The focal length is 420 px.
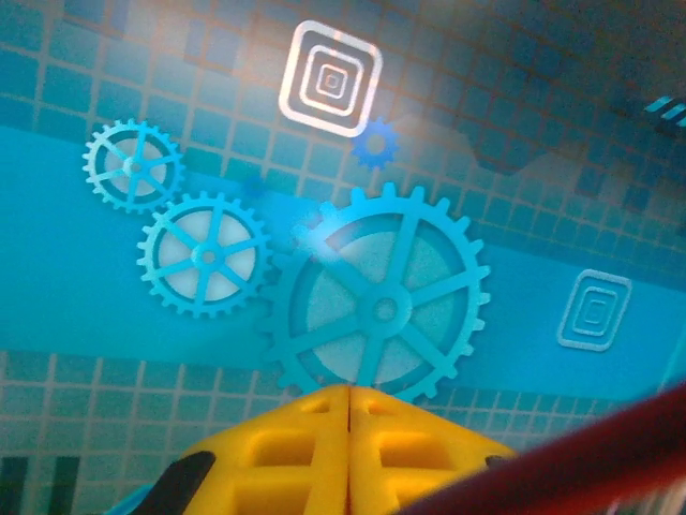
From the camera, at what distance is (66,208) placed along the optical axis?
1.161 feet

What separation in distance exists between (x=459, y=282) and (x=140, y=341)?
356 mm

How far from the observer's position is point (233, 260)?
0.41 m

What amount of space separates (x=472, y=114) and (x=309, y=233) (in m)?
0.22

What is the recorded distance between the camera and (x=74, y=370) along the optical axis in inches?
15.19

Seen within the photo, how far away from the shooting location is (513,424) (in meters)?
0.59

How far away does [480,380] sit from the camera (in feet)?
1.81

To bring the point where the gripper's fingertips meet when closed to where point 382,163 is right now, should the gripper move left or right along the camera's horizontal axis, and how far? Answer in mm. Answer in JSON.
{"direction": "right", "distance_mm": 40}

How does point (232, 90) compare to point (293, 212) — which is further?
point (293, 212)

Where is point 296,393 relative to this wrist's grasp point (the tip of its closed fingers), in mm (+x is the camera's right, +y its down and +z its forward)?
(-53, 119, 375)

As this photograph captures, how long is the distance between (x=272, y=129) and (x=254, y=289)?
158 mm

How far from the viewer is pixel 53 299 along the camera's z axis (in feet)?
1.20

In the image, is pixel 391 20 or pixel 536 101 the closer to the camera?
pixel 391 20

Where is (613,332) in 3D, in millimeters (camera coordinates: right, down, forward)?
(399, 111, 609)

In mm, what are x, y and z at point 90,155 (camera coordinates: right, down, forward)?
(-214, -86, 350)

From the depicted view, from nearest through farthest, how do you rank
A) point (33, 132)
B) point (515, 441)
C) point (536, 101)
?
point (33, 132) → point (536, 101) → point (515, 441)

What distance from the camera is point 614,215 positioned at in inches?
21.86

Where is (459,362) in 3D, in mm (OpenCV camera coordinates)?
(149, 135, 534)

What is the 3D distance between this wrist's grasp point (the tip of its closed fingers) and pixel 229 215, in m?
0.34

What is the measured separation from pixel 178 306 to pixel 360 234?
0.650 feet

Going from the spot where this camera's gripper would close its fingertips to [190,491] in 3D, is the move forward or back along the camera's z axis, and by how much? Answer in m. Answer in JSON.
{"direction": "back", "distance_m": 0.039}

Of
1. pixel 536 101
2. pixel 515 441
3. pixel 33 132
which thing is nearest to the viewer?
pixel 33 132

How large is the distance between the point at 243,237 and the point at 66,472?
28.8cm

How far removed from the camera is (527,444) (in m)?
0.61

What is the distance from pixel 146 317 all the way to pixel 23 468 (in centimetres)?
18.2

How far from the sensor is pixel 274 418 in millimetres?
74

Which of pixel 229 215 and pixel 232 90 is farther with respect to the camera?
pixel 229 215
